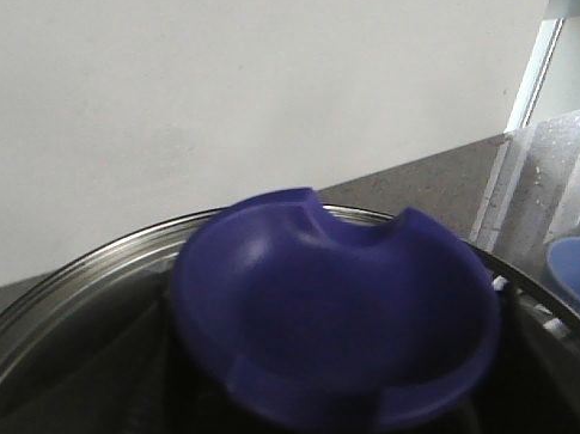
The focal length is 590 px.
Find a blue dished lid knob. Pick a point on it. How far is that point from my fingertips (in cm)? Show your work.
Where the fingertips would meet: at (340, 329), depth ≈ 11.6 cm
Blue dished lid knob: at (337, 328), depth ≈ 11.1 cm
Forward = object depth − fingertip depth = 11.1 − 11.6 = -0.5 cm
Right of the fingertips ≈ -0.1 cm
Down from the fingertips ≈ -0.2 cm
Total distance = √(forward² + right² + down²) = √((-0.5)² + (-0.1)² + (-0.2)²) = 0.5 cm
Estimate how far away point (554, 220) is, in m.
0.637
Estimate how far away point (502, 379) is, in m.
0.101
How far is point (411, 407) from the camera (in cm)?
9.1
